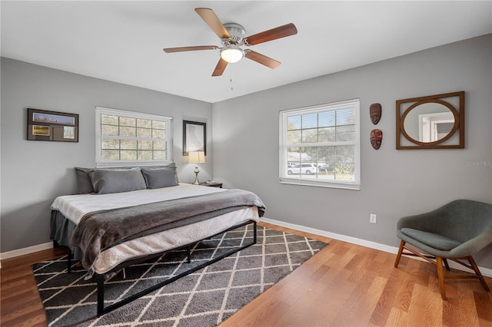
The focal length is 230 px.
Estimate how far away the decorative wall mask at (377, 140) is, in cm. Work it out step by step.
Edge pixels: (376, 128), (375, 150)
Actual size ~ 27.3 cm
Apparent size = sqrt((376 - 375)**2 + (150 - 128)**2) = 22 px
Distance from the camera = focal length * actual size / apparent size = 230 * 27.3 / 22 = 285.4 cm
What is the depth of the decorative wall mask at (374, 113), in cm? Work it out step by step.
Edge pixels: (375, 102), (375, 125)
Actual size ~ 28.9 cm
Apparent size = 125 - 102 = 23 px
Distance from the camera = focal length * actual size / apparent size = 230 * 28.9 / 23 = 289.0 cm
